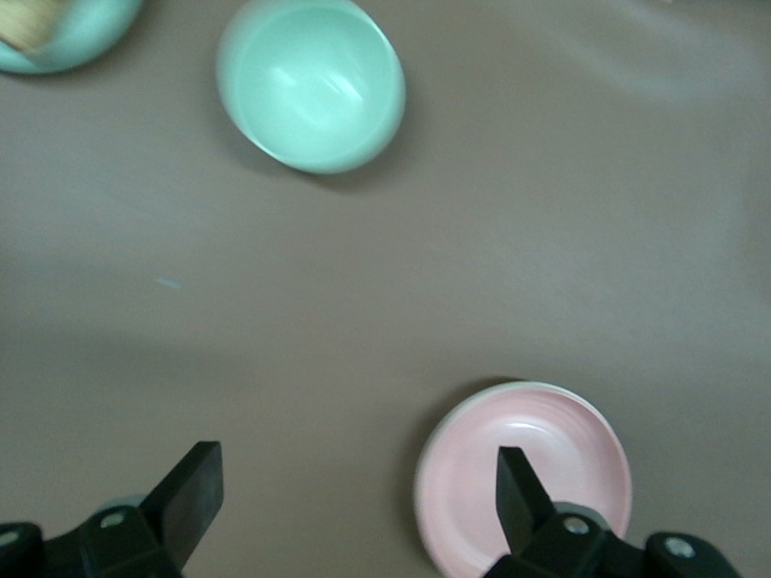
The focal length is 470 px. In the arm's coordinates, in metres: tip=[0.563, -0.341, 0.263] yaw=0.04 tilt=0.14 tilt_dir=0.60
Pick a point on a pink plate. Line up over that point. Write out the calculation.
Pink plate: pixel (569, 442)
Going straight down, the gripper lands at: (344, 359)
Error right in the picture ~ 0.207 m
Error up in the picture ~ -0.083 m
Picture right, in the arm's axes = (cos(yaw), sin(yaw)) = (cos(0.04), sin(0.04)) = (0.999, 0.040)
Picture up, in the arm's axes = (-sin(yaw), cos(yaw)) = (-0.040, 0.999)
Move = error right * picture right + error up * picture up = 0.207 * (0.999, 0.040) + (-0.083) * (-0.040, 0.999) = (0.210, -0.075) m
Goal = tip + move = (0.563, -0.341) + (0.210, -0.075) = (0.773, -0.416) m
Length of the move = sqrt(0.210**2 + (-0.075)**2) = 0.223 m
Lined up before moving (within 0.02 m)? 0.223 >= 0.02, so no
